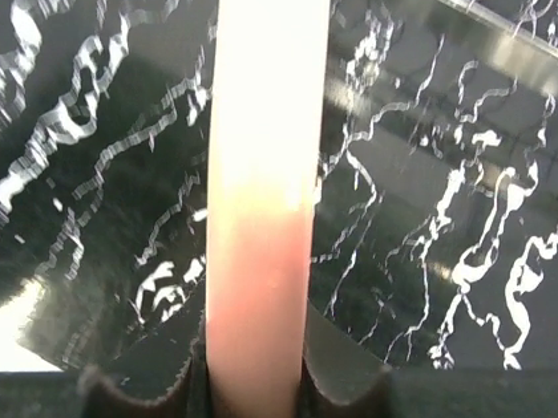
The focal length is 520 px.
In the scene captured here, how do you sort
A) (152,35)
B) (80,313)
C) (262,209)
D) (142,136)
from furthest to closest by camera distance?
1. (152,35)
2. (142,136)
3. (80,313)
4. (262,209)

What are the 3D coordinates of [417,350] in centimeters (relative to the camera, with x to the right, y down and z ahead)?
(9.0, 9.2, 34.0)

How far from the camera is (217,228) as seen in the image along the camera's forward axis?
3.35 inches

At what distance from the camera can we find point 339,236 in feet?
1.155

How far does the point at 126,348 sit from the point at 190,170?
260 millimetres

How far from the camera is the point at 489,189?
0.390 metres

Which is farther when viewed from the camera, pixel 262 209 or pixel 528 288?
pixel 528 288

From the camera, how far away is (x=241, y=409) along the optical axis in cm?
9.1

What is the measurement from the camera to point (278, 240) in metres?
0.084

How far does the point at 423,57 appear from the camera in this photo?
41.3 cm

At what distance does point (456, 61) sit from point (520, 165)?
3.75 inches

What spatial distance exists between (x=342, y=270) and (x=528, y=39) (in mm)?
266

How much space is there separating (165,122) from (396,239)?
6.94 inches

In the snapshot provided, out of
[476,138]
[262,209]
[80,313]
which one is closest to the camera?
[262,209]

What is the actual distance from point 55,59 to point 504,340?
1.176 feet

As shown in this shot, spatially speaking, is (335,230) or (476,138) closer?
(335,230)

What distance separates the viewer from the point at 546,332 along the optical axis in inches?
14.38

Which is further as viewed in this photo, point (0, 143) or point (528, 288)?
point (528, 288)

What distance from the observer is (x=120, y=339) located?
0.306 ft

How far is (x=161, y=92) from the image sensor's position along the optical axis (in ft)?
1.163

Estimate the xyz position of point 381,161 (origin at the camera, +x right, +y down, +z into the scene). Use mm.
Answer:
(73, -34, 377)

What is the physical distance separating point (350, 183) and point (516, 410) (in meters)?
0.330

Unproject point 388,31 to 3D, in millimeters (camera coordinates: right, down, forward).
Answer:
(86, -140, 414)
